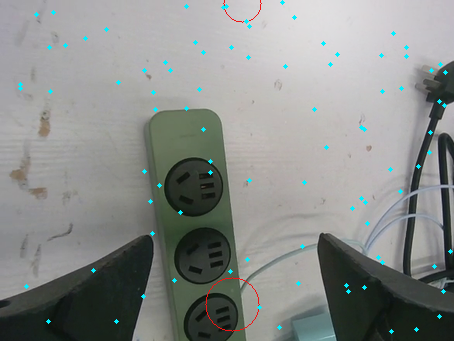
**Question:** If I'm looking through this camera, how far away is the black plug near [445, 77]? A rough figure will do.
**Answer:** 28 cm

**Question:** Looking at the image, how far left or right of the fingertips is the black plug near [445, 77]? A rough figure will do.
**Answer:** 19 cm to the right

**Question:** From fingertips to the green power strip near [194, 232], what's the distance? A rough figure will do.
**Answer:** 5 cm

